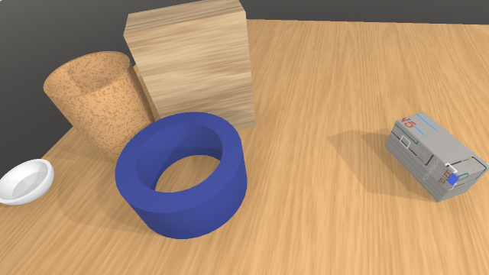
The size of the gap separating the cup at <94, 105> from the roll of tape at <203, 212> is 12 mm.
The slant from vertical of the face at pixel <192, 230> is 0°.
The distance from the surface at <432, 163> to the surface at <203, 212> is 191 mm.
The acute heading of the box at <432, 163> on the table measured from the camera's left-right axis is 73°.
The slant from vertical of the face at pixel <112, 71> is 0°.
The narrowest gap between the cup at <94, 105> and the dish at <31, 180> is 45 mm.
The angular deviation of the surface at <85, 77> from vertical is 1°.
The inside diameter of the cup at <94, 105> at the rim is 70 mm.
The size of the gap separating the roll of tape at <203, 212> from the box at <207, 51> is 6 mm.
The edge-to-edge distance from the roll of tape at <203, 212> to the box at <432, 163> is 145 mm.
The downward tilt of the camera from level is 47°.
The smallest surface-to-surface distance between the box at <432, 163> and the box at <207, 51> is 138 mm.
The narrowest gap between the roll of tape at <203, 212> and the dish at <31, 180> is 92 mm.
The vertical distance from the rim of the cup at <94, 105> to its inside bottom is 93 mm.
